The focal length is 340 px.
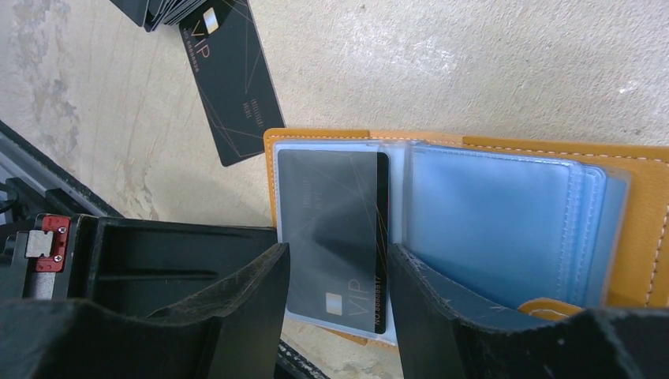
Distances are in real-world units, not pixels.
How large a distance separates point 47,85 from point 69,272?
261 mm

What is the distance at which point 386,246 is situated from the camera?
0.137 metres

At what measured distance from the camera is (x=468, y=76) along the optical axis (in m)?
0.124

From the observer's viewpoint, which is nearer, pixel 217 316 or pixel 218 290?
pixel 217 316

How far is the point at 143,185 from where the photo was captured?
250 mm

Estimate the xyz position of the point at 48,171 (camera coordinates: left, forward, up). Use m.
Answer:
(0.292, 0.338, 0.023)

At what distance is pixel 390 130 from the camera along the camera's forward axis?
0.471 ft

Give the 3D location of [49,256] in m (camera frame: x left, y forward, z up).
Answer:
(0.105, 0.121, -0.022)

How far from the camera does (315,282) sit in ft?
0.520

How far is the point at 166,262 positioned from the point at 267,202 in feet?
0.190

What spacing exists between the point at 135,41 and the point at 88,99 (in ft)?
0.269

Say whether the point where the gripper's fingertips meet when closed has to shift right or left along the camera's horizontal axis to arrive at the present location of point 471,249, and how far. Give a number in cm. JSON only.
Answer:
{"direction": "right", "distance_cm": 4.8}

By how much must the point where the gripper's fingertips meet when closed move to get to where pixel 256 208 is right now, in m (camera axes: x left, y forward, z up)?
(0.046, 0.046, 0.018)

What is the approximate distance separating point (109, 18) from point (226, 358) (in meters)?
0.259

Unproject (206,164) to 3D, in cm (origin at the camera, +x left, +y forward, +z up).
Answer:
(8.2, 20.8, 1.8)

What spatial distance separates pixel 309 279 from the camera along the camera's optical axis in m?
0.160

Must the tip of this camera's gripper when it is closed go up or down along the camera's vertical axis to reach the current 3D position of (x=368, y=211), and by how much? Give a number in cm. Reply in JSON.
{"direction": "up", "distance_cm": 1.9}

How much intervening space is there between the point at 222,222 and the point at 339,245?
0.321ft

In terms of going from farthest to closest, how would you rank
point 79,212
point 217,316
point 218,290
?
point 79,212
point 218,290
point 217,316

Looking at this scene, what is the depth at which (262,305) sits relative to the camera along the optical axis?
0.092 m

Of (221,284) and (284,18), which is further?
(284,18)

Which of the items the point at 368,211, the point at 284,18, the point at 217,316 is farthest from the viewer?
the point at 284,18

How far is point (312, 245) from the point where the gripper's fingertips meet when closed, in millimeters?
13

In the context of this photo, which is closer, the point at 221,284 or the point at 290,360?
the point at 221,284

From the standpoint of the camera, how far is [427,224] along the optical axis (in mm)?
127

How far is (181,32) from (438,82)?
0.152 m

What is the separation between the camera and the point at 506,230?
0.113 m
